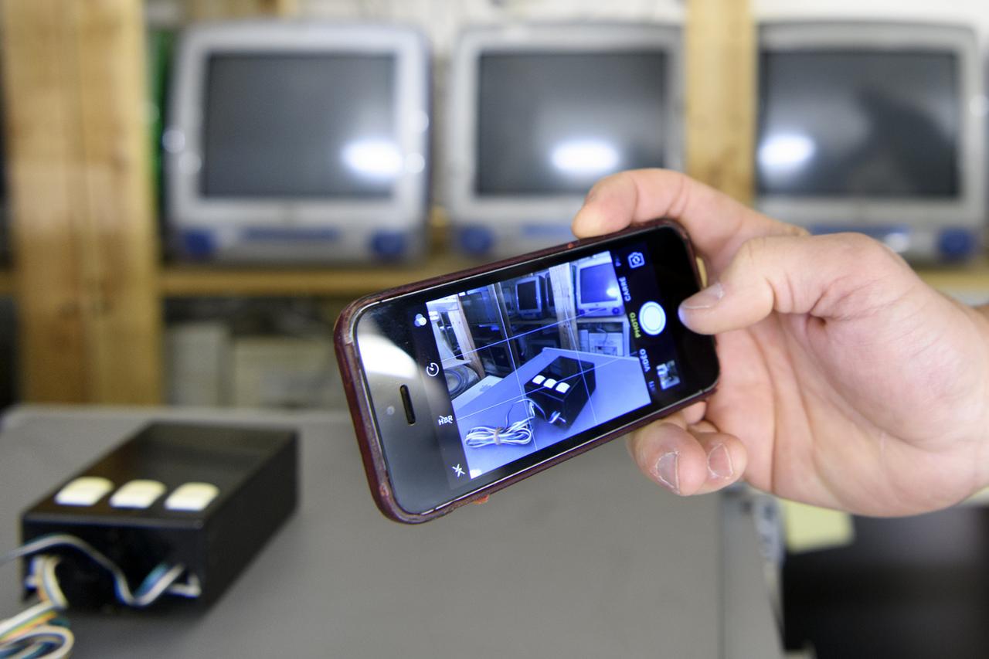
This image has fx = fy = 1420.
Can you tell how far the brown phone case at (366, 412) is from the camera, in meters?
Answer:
0.458 meters
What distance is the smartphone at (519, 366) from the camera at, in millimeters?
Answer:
493 millimeters
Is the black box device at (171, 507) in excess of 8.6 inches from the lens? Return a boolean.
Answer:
true
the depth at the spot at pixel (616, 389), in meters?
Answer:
0.522 meters
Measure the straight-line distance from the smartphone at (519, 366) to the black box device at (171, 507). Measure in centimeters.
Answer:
13.2 centimeters
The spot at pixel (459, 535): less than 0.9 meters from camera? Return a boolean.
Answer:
true
